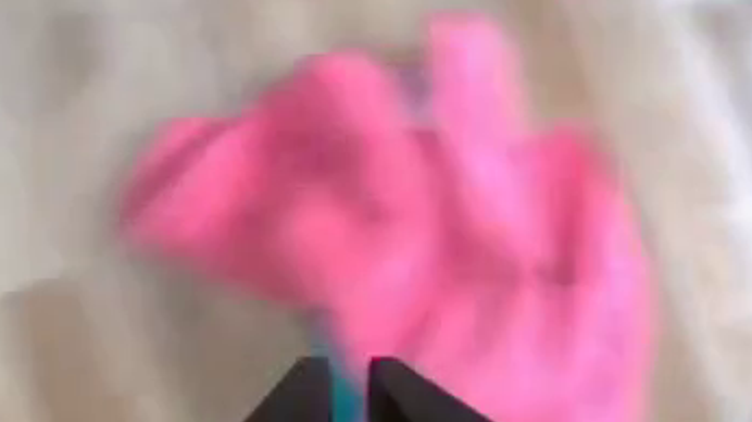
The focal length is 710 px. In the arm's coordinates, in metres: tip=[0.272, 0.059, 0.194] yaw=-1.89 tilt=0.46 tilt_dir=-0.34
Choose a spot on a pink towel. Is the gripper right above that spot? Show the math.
Pink towel: at (450, 244)
Going straight down, the gripper lands at: (308, 353)
Gap right in the image ≈ 0.058 m
Gap up in the image ≈ 0.045 m
Image right, in the arm's axes = (cos(yaw), sin(yaw)) = (cos(-1.89), sin(-1.89)) = (-0.314, -0.949)
Image up, in the arm's axes = (-sin(yaw), cos(yaw)) = (0.949, -0.314)
Move = gap right × image right + gap up × image up = 0.058 × (-0.314, -0.949) + 0.045 × (0.949, -0.314) = (0.024, -0.069) m
New position = tip + move = (0.272, 0.059) + (0.024, -0.069) = (0.296, -0.010) m
Distance to move = √(0.024² + (-0.069)²) = 0.073 m
Lined up (within 0.02 m)? 0.073 ≥ 0.02, so no
